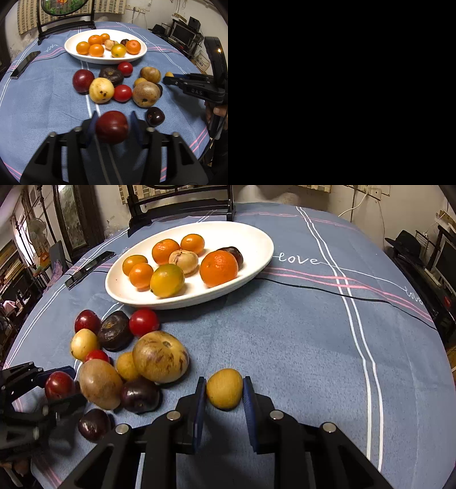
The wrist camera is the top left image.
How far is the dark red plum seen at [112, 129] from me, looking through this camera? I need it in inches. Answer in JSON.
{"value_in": 3}
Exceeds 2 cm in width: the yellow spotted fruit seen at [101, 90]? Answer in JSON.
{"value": true}
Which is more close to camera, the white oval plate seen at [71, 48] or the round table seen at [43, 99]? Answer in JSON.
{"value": "round table"}
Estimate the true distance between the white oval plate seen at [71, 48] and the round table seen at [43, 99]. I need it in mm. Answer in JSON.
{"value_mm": 170}
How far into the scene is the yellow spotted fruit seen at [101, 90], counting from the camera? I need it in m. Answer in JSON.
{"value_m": 0.12}
